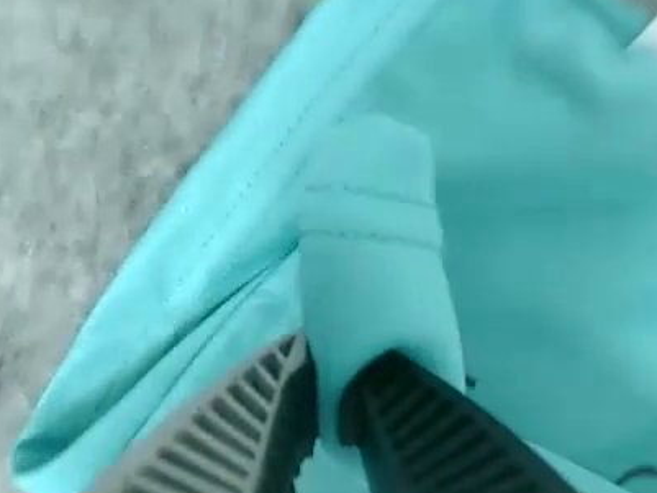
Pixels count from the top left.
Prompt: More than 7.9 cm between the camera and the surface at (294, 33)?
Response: yes

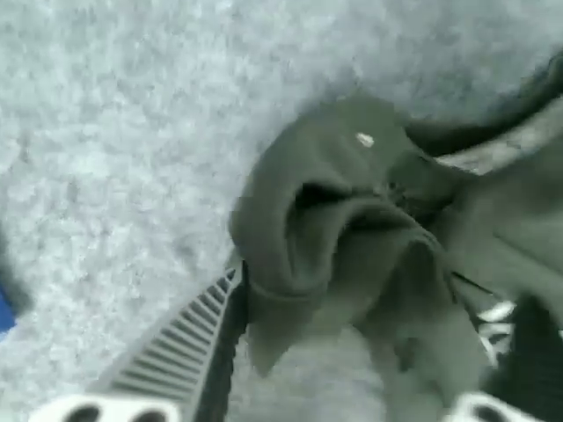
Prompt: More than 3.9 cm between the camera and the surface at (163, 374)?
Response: yes

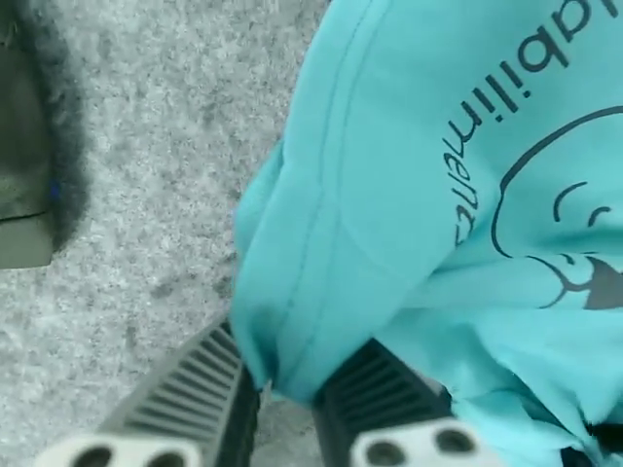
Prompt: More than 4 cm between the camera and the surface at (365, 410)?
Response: yes

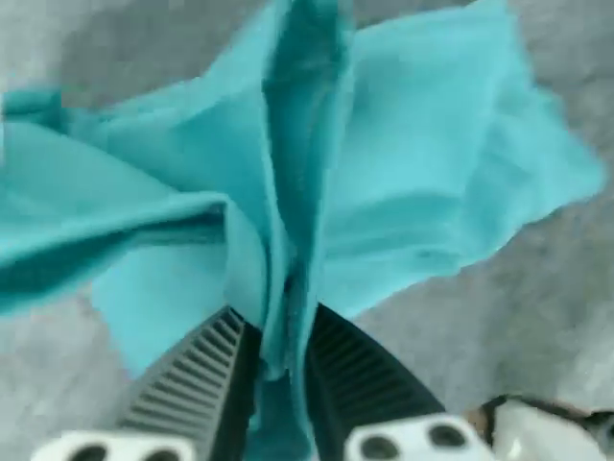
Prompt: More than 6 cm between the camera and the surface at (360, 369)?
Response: yes

